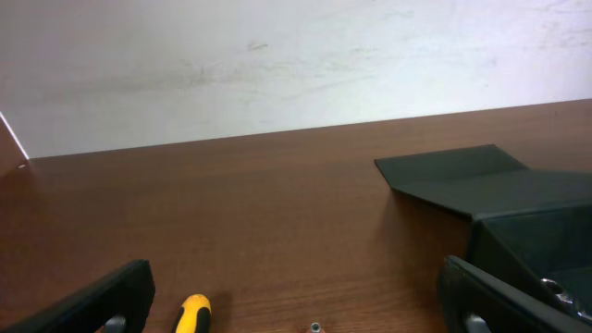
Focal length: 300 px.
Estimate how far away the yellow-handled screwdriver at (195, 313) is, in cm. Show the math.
Real size ≈ 2.4 cm
Opposite edges: (179, 313), (210, 313)
Size in pixels = 210 - 179 = 31 px
Depth = focal length * real size / size in pixels = 300 * 2.4 / 31 = 23.2 cm
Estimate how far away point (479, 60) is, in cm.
59.4
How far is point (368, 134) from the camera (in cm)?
58.6
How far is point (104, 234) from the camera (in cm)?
38.7
